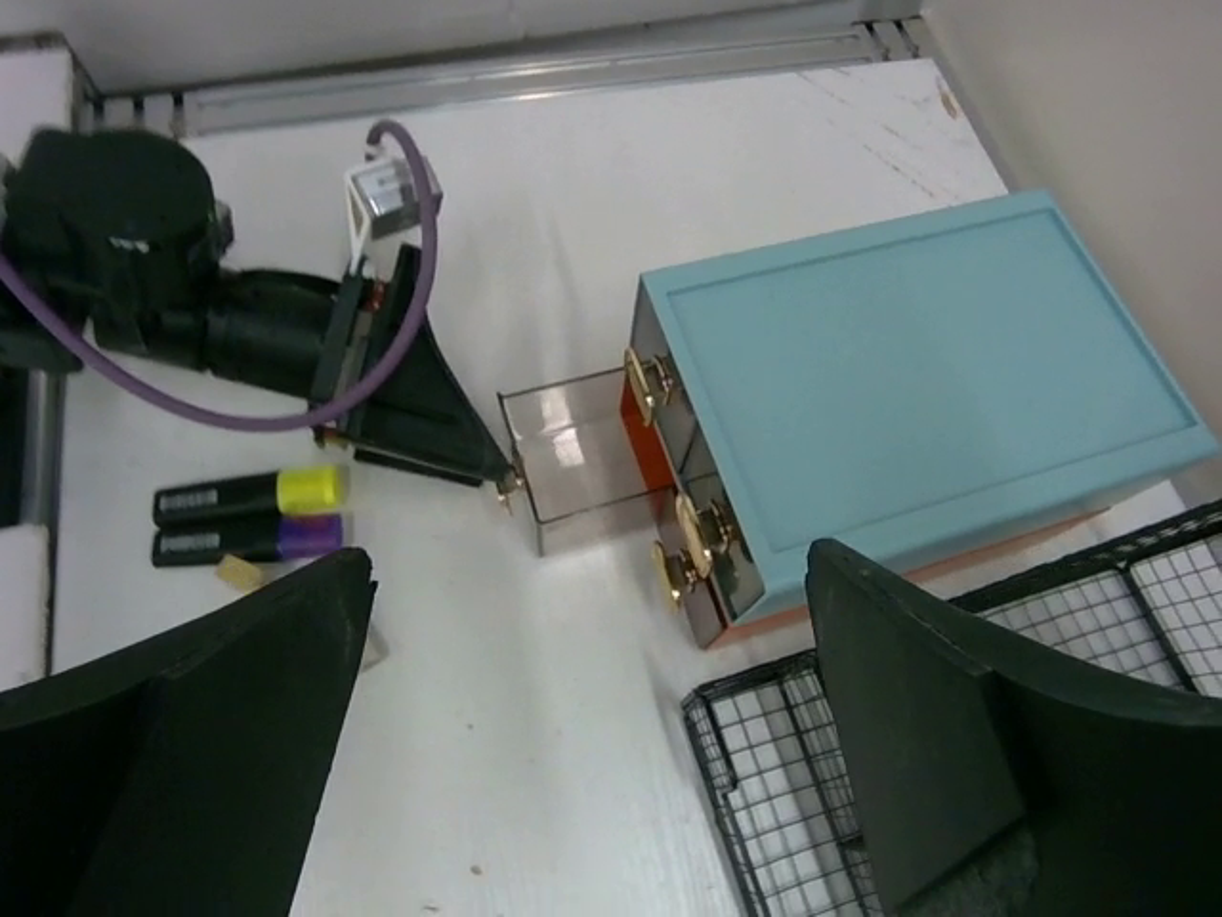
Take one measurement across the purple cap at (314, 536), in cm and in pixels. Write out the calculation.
Physical span ~ 3.5 cm
Opposite edges: (278, 538), (341, 535)
Span in the image = sqrt((341 - 278)**2 + (538 - 535)**2) = 63 px
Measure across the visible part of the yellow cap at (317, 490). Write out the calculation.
Physical span ~ 3.8 cm
Opposite edges: (277, 490), (346, 490)
Span in the image = 346 - 277 = 69 px
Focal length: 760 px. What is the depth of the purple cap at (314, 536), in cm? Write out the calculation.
Distance from the camera = focal length * physical span / span in the image = 760 * 3.5 / 63 = 42.2 cm
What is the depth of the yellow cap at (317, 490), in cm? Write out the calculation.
Distance from the camera = focal length * physical span / span in the image = 760 * 3.8 / 69 = 41.9 cm
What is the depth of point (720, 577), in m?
0.356
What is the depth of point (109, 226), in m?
0.291
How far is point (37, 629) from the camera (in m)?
0.412
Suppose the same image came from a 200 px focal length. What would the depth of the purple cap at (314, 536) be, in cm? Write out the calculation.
Distance from the camera = focal length * physical span / span in the image = 200 * 3.5 / 63 = 11.1 cm
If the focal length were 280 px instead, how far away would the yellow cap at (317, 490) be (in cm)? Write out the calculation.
Distance from the camera = focal length * physical span / span in the image = 280 * 3.8 / 69 = 15.4 cm
